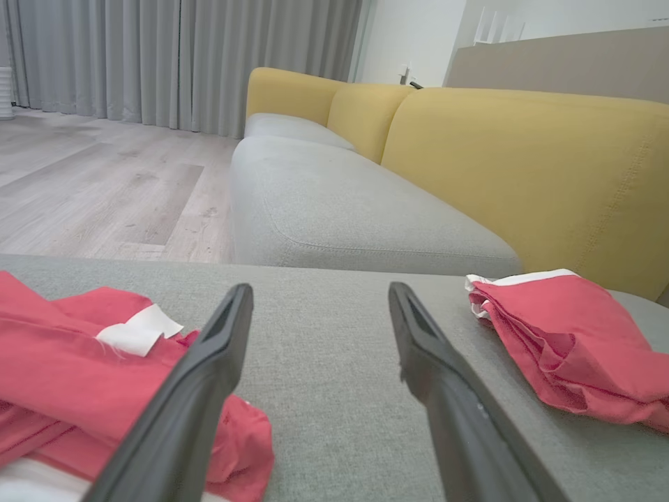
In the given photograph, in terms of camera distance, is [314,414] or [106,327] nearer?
[106,327]

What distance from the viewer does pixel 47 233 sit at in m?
1.043

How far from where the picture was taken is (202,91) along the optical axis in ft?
10.442

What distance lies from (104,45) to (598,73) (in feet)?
11.526

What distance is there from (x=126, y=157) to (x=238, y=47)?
1.719 m

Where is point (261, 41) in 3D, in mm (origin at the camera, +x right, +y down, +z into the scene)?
(-662, -1911, 3136)

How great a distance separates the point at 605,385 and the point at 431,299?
17.1cm

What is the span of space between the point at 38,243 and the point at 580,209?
1425 millimetres

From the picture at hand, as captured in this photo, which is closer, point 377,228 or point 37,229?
point 377,228

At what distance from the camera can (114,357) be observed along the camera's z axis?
157 millimetres

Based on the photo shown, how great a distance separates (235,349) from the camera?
0.263 ft

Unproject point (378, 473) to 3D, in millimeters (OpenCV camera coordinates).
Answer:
(23, 118, 174)

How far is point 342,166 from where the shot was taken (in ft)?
3.494

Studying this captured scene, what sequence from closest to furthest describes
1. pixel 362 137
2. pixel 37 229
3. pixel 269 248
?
1. pixel 269 248
2. pixel 37 229
3. pixel 362 137

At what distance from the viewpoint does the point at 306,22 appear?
3164 millimetres

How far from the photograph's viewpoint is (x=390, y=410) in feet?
0.700

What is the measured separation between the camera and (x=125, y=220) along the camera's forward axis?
4.103 ft

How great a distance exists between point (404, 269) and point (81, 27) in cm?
361.3

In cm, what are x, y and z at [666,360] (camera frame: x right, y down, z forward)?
(23.8, 7.8, 24.1)

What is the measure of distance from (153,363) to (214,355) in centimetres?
12.3

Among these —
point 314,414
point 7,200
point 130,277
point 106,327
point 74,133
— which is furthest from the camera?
point 74,133

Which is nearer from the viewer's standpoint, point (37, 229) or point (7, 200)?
point (37, 229)

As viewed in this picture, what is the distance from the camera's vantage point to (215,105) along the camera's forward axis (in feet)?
10.692
